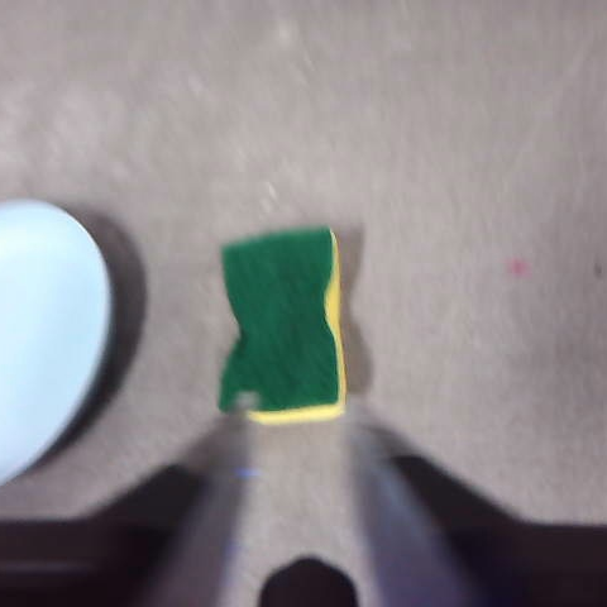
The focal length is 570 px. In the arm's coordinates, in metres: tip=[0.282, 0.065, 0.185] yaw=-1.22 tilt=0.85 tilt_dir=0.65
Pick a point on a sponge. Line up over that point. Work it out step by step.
Sponge: at (282, 275)
Spot straight below the gripper: (409, 494)
Gap right in the picture ≈ -0.055 m
Gap up in the picture ≈ 0.113 m
Picture right, in the arm's axes = (cos(yaw), sin(yaw)) = (cos(-1.22), sin(-1.22)) = (0.344, -0.939)
Picture up, in the arm's axes = (-sin(yaw), cos(yaw)) = (0.939, 0.344)
Move = gap right × picture right + gap up × picture up = -0.055 × (0.344, -0.939) + 0.113 × (0.939, 0.344) = (0.087, 0.091) m
Target = tip + move = (0.282, 0.065) + (0.087, 0.091) = (0.369, 0.156) m
Length of the move = √(0.087² + 0.091²) = 0.126 m
Already lined up (within 0.02 m)? 0.126 ≥ 0.02, so no
